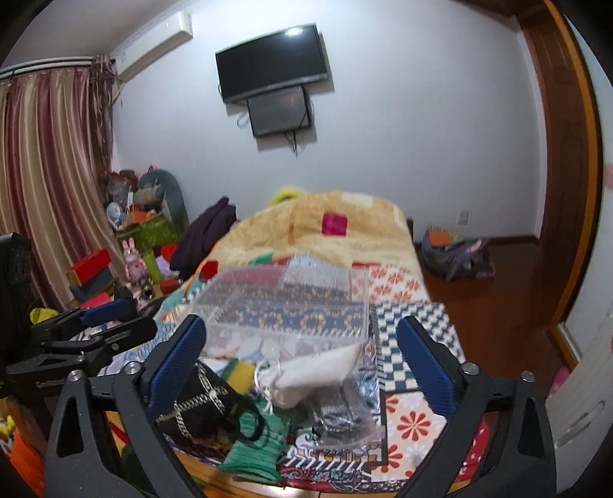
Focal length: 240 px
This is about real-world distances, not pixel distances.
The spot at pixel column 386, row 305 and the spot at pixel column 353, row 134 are 130.3 centimetres apart.
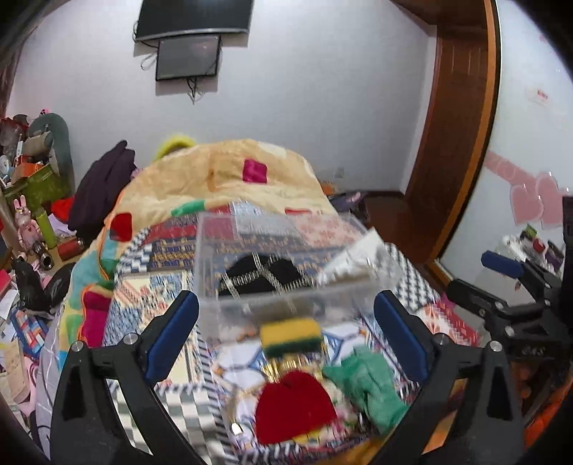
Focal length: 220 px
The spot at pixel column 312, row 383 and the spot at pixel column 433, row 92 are 237.9 centimetres apart.
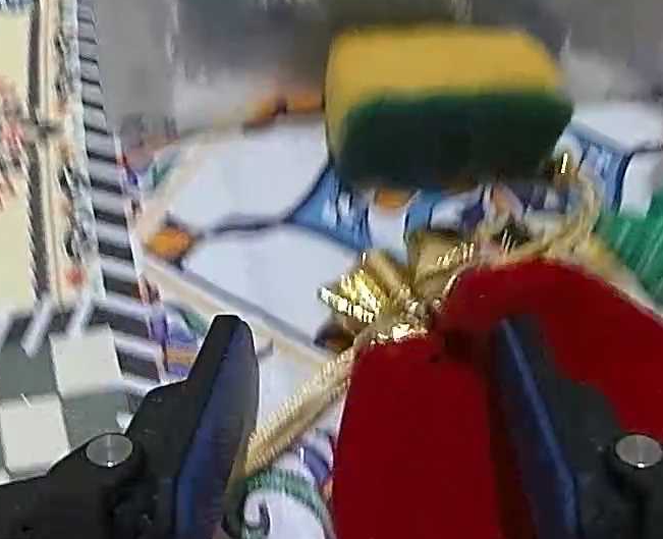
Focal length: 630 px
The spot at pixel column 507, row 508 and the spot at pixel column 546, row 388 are 2.5 centimetres apart.
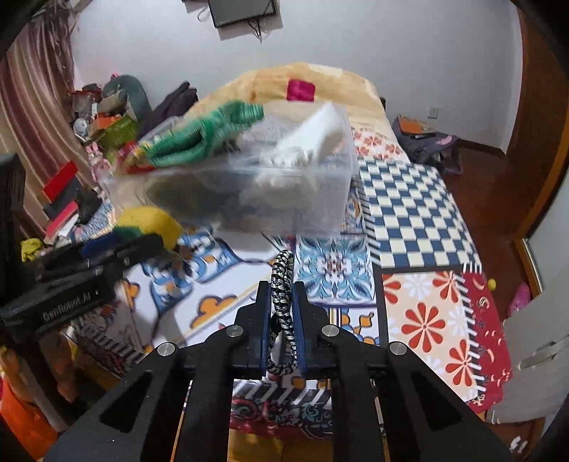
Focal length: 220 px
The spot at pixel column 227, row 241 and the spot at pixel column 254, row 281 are 5.1 centimetres apart.
